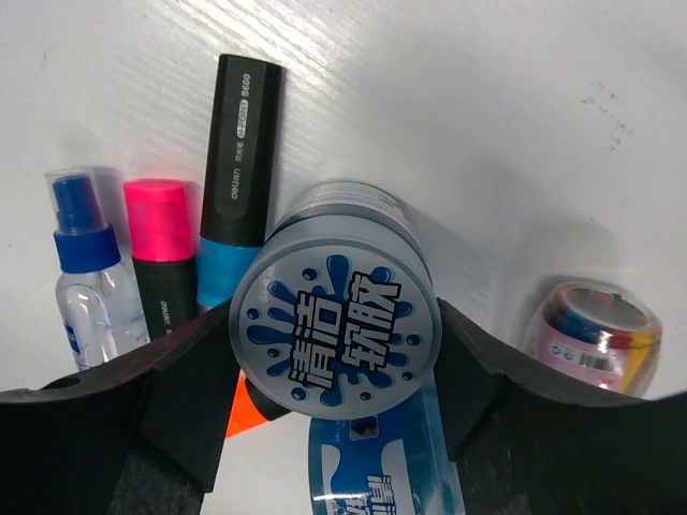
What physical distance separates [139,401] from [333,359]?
0.064m

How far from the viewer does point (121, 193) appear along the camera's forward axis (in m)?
0.181

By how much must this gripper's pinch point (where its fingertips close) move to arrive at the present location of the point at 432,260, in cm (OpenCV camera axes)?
(4.2, -1.6, 4.2)

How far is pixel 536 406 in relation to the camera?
0.200ft

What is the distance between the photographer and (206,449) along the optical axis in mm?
108

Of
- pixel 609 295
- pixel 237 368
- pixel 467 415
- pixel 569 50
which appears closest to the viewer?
pixel 467 415

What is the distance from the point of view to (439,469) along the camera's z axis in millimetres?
166

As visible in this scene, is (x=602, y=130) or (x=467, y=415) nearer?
(x=467, y=415)

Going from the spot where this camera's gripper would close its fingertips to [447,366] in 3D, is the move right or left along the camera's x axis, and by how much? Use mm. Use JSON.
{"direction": "right", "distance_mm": 32}

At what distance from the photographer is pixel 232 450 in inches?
9.26

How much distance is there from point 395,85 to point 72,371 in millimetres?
213

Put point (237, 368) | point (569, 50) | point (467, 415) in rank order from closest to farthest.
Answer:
1. point (467, 415)
2. point (237, 368)
3. point (569, 50)

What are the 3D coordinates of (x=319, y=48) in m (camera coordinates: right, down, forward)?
(-0.013, -0.079, 0.160)

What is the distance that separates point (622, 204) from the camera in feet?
0.593

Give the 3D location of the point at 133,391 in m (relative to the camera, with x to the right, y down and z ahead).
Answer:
(-0.038, 0.024, 0.073)

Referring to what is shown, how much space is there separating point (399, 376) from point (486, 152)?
0.325 feet

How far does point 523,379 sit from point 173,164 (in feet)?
0.518

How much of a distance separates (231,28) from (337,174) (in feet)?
0.223

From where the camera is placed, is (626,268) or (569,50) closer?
(569,50)

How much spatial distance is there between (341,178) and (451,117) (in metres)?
0.051

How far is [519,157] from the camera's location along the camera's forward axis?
6.85 inches

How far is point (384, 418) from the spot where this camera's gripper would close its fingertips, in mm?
64

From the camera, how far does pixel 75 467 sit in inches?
2.37

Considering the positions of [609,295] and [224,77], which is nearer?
[224,77]

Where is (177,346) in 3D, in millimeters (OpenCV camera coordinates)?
(-41, 21, 97)

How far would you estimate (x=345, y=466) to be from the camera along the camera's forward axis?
6.70 inches

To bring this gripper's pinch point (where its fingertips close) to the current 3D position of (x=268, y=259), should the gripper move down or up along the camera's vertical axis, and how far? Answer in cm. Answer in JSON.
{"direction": "up", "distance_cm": 1.8}
